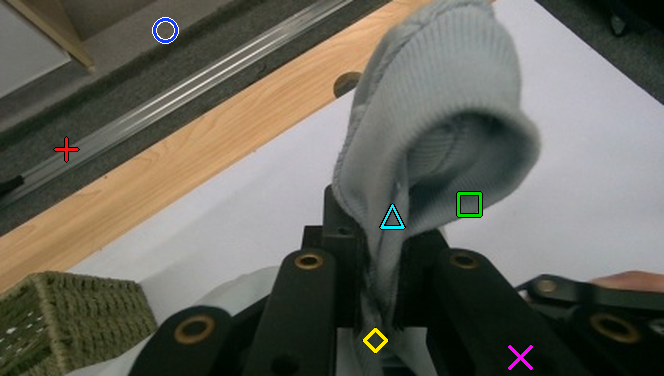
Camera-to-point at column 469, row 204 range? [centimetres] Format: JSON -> {"estimate_cm": 8.1}
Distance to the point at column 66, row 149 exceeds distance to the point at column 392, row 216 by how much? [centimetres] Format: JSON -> {"estimate_cm": 108.0}
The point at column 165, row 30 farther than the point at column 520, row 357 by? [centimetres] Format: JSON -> {"estimate_cm": 121.1}
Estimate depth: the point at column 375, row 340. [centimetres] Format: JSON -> {"estimate_cm": 8.7}
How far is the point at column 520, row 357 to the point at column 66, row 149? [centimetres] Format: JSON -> {"estimate_cm": 146.1}
